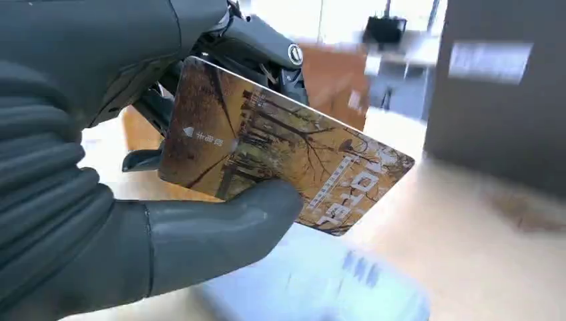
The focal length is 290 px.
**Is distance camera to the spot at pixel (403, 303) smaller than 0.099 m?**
No.

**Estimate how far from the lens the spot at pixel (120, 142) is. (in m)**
About 0.360 m.

